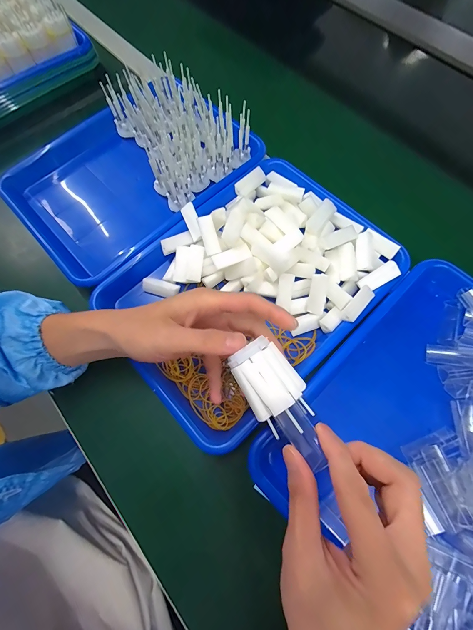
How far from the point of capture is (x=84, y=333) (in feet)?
0.845

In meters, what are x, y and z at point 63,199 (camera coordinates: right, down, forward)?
(-0.260, -0.173, 0.422)

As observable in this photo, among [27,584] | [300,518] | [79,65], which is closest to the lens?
[300,518]

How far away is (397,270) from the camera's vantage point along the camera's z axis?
0.322m

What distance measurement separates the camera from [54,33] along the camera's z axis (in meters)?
0.462

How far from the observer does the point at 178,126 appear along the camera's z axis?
43.6 cm

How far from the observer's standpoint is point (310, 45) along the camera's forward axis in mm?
882

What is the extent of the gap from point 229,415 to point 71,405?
338 millimetres

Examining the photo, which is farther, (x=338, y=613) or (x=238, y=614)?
(x=238, y=614)

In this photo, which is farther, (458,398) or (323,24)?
(323,24)

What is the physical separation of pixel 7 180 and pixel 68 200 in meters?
0.091

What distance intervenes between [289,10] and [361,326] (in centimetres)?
98.4

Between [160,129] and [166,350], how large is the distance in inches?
14.86

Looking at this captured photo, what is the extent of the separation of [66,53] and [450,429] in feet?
2.497

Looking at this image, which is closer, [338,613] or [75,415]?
[338,613]

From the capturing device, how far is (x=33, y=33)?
1.460 ft

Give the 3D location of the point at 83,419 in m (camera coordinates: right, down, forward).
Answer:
(-0.270, 0.184, 0.493)

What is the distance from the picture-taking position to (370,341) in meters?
0.341

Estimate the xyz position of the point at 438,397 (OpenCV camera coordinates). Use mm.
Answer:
(220, 89, 305)

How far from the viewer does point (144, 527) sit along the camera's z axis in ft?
1.486

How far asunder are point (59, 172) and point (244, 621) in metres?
0.699

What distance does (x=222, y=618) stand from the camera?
37.8 centimetres

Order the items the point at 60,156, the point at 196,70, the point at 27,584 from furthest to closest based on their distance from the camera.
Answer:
the point at 196,70 > the point at 60,156 > the point at 27,584
